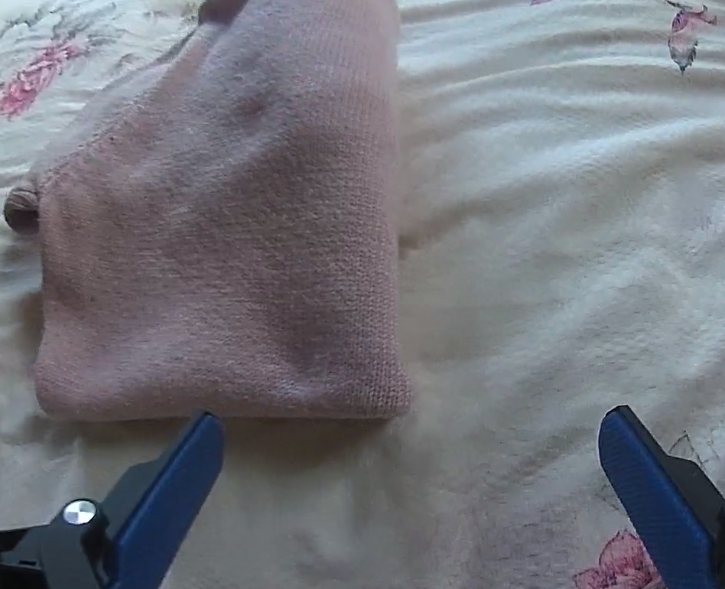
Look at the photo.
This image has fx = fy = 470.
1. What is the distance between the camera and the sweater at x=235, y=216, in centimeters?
Approximately 20.4 cm.
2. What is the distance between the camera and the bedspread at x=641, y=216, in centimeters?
Approximately 22.8 cm.
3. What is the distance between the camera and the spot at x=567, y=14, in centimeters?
Approximately 30.6 cm.
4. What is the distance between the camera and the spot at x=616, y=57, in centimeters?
Approximately 28.1 cm.
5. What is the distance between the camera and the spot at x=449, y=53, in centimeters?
Approximately 30.2 cm.
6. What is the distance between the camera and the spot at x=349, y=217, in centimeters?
Approximately 18.9 cm.
